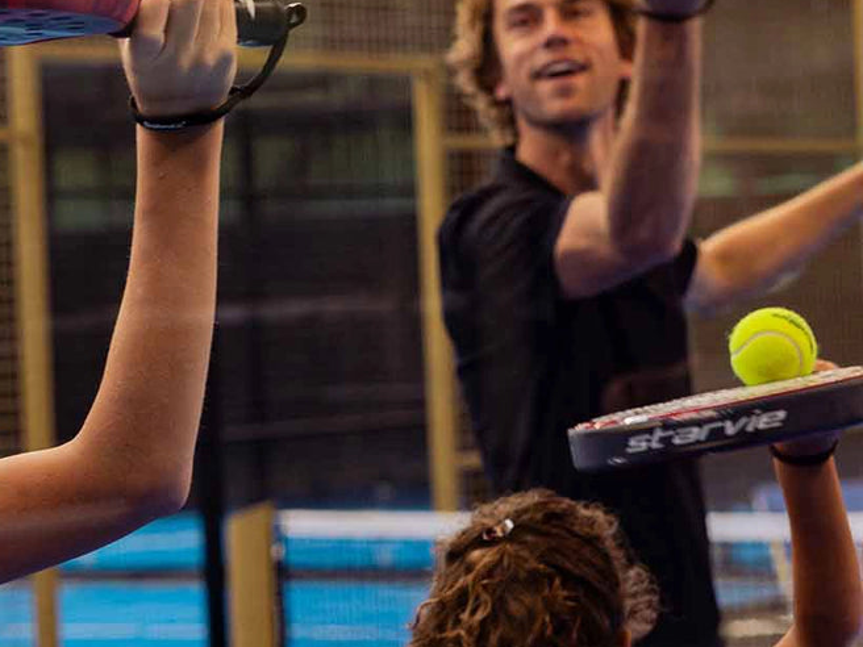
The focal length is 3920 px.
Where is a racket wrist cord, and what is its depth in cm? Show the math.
Location: (234, 92)
Edges: (147, 132), (304, 19)
Size in the image = sqrt((304 - 147)**2 + (132 - 19)**2) = 193 px
Real size ~ 12.7 cm
Depth = focal length * real size / size in the image = 3920 * 12.7 / 193 = 257.9 cm
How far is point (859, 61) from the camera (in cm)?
373.7
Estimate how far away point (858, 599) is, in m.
3.071
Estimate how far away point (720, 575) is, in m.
3.398
